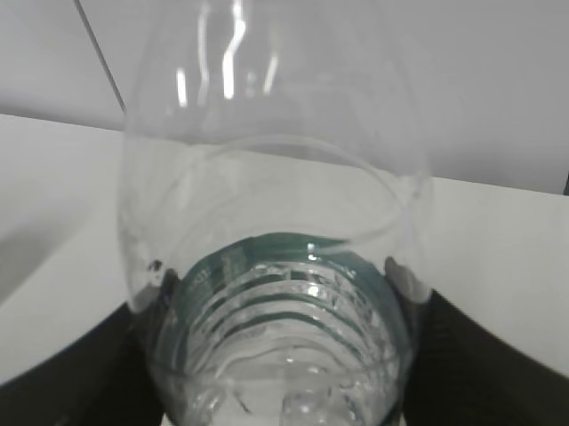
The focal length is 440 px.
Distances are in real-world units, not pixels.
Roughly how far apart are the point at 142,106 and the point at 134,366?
1.335 ft

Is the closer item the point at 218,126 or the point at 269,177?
the point at 269,177

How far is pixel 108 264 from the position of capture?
31.9cm

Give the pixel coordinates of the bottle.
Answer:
(276, 213)

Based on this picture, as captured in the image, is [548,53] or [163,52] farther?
[163,52]

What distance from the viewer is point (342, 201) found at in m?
0.339

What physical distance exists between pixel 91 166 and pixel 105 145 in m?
0.036

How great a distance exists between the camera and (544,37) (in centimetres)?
25.1

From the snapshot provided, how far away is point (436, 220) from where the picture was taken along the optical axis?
0.956 ft

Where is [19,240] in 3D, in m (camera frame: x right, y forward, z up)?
(-0.218, 0.359, -0.035)

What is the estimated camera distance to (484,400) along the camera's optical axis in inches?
2.49

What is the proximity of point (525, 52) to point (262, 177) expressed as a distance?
0.689ft

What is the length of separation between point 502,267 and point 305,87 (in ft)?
0.698

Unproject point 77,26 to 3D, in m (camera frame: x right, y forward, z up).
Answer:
(-0.197, 0.415, 0.161)

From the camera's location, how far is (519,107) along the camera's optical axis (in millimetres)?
284

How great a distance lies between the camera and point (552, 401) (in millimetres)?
61

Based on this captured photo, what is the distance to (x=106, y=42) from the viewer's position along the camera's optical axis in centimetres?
41.2
